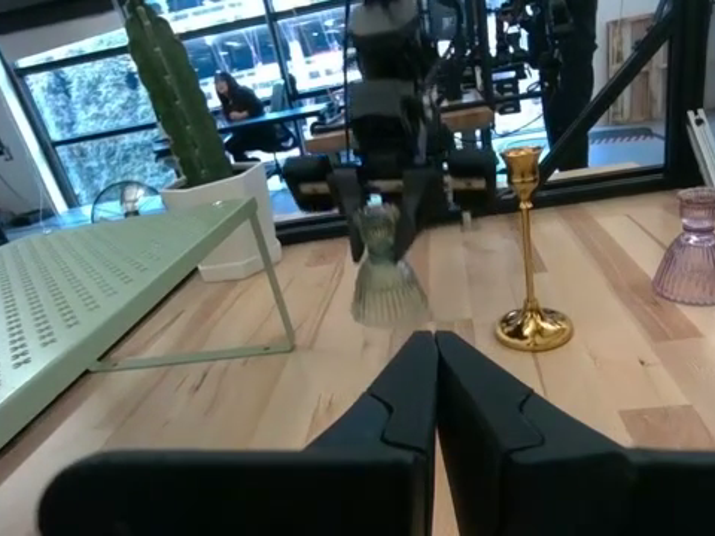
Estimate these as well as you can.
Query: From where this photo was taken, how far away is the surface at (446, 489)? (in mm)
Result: Roughly 293 millimetres.
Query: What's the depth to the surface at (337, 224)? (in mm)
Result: Roughly 791 millimetres.
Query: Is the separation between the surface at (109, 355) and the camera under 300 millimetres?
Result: No.
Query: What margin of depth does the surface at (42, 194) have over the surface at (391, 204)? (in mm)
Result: Roughly 4427 millimetres.
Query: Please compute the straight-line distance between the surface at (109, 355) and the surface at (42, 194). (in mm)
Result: Roughly 5144 millimetres.
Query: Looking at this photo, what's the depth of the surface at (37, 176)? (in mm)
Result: Roughly 4829 millimetres.
